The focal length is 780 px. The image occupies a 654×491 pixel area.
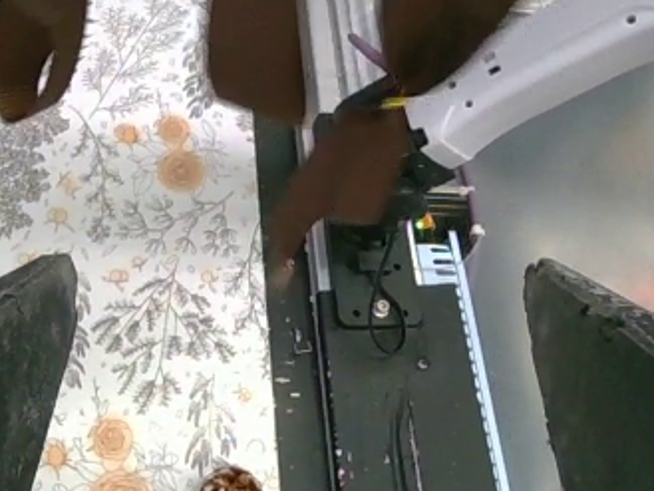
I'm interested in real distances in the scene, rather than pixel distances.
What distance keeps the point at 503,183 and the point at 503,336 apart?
0.15 metres

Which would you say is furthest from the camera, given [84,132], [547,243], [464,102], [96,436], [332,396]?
[547,243]

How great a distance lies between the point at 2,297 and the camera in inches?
4.58

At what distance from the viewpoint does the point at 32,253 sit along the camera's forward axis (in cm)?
57.9

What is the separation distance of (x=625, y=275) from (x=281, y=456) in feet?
1.17

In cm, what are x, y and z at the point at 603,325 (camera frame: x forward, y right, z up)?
(11.3, 3.9, -1.1)

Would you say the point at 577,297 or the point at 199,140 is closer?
the point at 577,297

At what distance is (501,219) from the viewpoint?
2.309ft

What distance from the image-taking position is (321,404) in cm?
59.2

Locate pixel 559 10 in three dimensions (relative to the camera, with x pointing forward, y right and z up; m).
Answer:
(0.471, 0.144, 0.145)

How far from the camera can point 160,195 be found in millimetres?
627

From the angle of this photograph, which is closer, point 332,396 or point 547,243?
point 332,396

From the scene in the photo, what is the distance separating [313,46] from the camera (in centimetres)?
73.6

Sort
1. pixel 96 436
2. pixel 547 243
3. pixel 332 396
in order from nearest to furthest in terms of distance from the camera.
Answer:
1. pixel 96 436
2. pixel 332 396
3. pixel 547 243

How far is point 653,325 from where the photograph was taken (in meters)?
0.11

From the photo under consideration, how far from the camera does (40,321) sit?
13.0 cm

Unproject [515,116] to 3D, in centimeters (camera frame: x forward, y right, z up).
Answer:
(50.6, 12.4, 8.5)

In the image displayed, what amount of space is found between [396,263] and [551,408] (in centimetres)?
51.2

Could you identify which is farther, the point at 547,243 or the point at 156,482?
the point at 547,243

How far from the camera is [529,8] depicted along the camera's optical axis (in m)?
0.84

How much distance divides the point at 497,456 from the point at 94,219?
35.9 centimetres

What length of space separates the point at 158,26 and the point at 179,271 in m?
0.25

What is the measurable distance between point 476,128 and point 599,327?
41.3 centimetres
